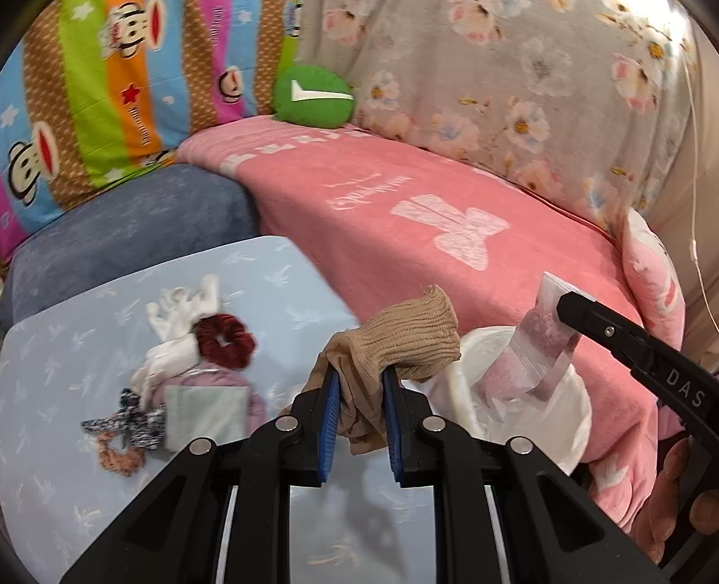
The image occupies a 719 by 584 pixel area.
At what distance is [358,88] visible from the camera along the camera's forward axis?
1.01 m

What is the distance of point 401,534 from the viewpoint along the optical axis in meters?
0.20

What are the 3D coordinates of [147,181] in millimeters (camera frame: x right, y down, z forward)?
(-663, -347, 666)

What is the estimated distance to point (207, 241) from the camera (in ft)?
2.10

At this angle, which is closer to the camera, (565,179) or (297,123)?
(565,179)

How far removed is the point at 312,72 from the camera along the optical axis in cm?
94.1

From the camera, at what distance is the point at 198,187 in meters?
0.65

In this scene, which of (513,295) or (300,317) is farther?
(513,295)

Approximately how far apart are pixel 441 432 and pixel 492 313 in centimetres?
40.8

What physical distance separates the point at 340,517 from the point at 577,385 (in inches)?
15.15

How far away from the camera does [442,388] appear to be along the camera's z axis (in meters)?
0.34

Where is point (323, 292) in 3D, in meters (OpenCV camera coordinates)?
(-0.053, 0.000, 0.423)

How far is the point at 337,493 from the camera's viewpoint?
22.3 cm

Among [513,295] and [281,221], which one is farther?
[281,221]

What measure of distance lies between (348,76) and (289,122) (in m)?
0.34

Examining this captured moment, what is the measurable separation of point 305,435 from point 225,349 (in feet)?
0.85

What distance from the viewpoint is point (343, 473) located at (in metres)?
0.24

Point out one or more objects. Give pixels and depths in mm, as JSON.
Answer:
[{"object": "pink plastic-wrapped pack", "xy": [539, 350], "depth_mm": 148}, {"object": "tan ribbed knit sock", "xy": [403, 338], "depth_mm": 109}]
